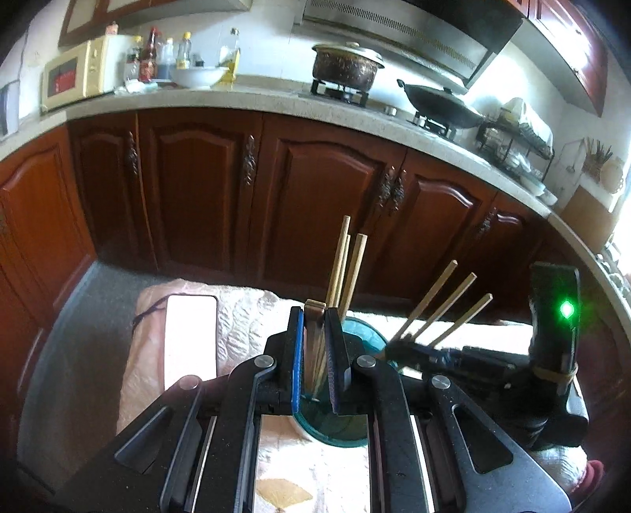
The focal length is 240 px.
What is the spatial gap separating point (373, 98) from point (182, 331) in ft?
3.819

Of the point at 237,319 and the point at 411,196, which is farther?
the point at 411,196

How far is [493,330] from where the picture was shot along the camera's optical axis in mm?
374

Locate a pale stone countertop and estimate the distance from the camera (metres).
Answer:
[245,96], 0.484 metres

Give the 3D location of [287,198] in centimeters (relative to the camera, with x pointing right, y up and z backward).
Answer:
(-7.2, 17.6, -70.2)

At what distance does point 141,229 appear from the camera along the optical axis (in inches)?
29.48

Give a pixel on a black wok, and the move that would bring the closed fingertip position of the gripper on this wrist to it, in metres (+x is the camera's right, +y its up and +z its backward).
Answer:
(441, 105), offset (0.458, 0.576, -0.514)

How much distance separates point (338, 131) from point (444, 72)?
0.821 meters

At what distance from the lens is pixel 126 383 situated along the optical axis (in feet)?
0.737

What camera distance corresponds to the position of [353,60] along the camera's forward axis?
54.9 centimetres

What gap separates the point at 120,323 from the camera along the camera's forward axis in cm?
73.7

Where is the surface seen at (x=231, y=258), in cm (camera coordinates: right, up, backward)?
(-29.3, -0.1, -85.3)

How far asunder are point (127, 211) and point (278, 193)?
0.582 metres

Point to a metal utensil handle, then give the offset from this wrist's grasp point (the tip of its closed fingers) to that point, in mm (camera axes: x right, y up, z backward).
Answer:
[314,336], offset (2, -8, 2)

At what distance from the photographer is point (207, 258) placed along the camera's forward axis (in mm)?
850

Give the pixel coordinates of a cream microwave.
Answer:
[75, 75]

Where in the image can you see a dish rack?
(518, 138)

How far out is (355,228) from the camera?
768mm

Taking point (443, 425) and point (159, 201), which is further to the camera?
point (159, 201)

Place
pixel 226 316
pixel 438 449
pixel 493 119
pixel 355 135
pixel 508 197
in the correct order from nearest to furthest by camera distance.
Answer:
pixel 438 449 < pixel 226 316 < pixel 355 135 < pixel 508 197 < pixel 493 119

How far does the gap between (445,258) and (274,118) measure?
0.769 meters

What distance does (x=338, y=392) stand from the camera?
6.9 cm

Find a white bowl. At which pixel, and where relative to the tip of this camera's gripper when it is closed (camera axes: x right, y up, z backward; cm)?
(198,77), offset (-31.7, 54.2, -35.6)
